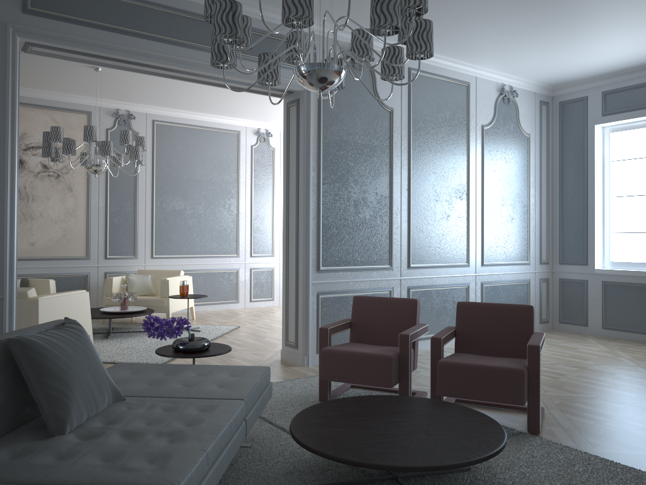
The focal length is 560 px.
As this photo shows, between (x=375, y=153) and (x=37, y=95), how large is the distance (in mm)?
4310

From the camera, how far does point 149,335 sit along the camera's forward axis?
2.88 meters

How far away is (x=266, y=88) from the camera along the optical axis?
14.3ft

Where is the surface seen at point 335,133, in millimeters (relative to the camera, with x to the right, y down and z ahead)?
(102, -819, 4622)

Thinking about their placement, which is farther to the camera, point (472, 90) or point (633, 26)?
point (472, 90)

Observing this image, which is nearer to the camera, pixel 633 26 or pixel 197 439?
pixel 197 439

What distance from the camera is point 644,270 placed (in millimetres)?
5694

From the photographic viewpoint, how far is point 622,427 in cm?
301

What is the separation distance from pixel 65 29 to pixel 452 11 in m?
2.72

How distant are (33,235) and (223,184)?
8.34ft

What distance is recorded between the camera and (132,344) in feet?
17.2

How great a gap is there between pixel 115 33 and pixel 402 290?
308 centimetres

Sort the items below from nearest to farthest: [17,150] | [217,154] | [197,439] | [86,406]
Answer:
[197,439]
[86,406]
[17,150]
[217,154]

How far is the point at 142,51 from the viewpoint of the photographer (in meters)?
3.69

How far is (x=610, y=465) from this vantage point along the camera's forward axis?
2477mm

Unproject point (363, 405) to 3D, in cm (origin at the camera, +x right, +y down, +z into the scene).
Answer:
(19, 80, 258)

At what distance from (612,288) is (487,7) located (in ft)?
10.9

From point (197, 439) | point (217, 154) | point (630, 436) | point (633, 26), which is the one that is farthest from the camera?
point (217, 154)

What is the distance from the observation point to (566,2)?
161 inches

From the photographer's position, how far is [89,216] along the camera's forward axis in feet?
22.8

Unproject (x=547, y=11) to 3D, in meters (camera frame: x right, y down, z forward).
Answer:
(1.70, -1.68, 4.24)

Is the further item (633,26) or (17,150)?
(633,26)

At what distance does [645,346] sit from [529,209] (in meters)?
1.76
